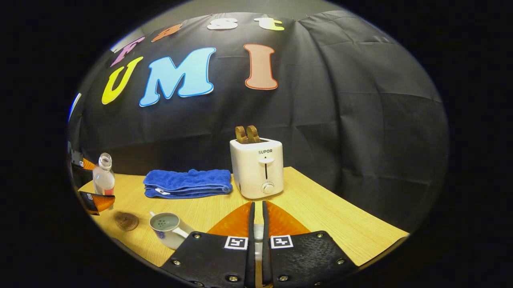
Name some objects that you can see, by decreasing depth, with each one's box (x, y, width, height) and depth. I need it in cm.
blue letter M: [139, 48, 77, 59], 40.5 cm
blue towel: [143, 169, 89, 30], 36.0 cm
white toaster: [230, 138, 54, 61], 30.7 cm

